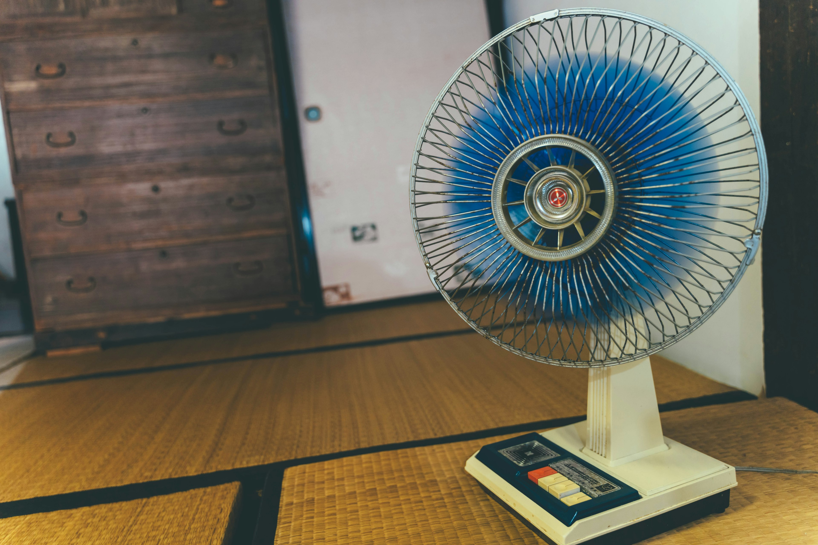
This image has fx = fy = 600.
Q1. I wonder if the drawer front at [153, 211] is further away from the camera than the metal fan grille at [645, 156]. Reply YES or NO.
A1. YES

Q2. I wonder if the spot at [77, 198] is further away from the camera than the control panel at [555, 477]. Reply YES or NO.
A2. YES

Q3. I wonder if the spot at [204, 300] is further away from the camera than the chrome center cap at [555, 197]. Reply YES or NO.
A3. YES

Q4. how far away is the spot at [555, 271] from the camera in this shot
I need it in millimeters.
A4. 614 millimeters

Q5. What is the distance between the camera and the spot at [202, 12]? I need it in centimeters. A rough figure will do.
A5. 153 centimeters

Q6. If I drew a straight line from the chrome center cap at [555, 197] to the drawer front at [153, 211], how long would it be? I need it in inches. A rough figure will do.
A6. 51 inches

